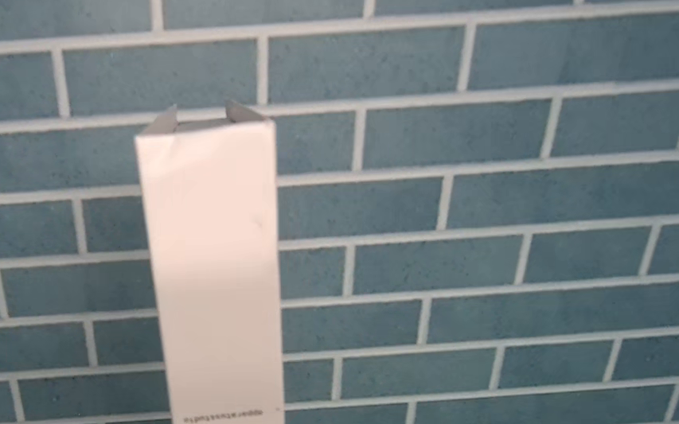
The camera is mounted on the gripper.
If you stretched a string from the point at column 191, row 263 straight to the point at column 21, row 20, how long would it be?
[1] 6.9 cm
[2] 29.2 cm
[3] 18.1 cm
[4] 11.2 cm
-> 2
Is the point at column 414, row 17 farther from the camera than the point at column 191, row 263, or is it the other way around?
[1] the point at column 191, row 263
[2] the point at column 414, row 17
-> 2
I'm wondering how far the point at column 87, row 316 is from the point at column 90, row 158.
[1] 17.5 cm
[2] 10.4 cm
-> 2
